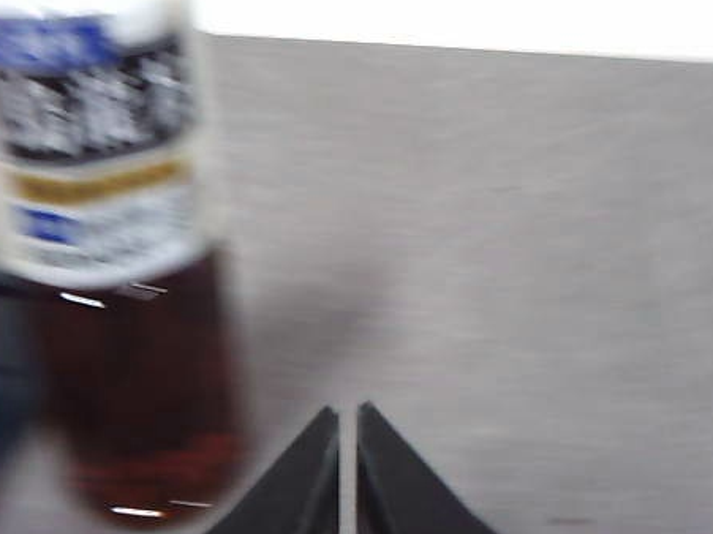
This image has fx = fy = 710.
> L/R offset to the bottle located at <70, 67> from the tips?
Left by 65 mm
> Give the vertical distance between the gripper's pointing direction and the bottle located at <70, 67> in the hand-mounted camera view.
Up by 53 mm
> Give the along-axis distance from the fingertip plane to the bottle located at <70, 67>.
68 mm
